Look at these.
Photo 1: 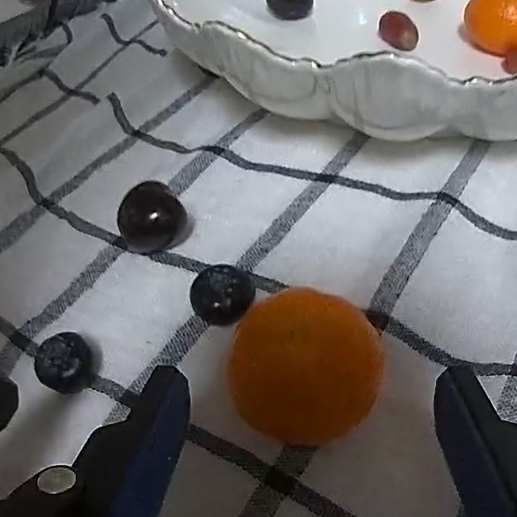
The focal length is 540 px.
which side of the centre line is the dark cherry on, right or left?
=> Left.
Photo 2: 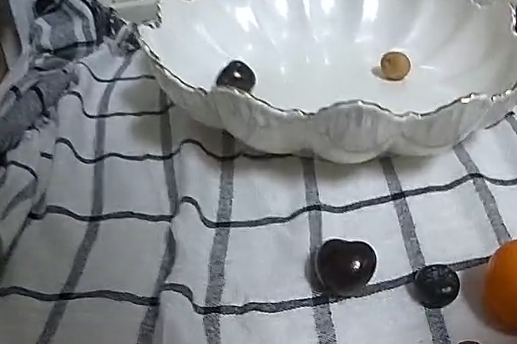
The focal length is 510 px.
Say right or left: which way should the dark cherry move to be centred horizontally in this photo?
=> Left.
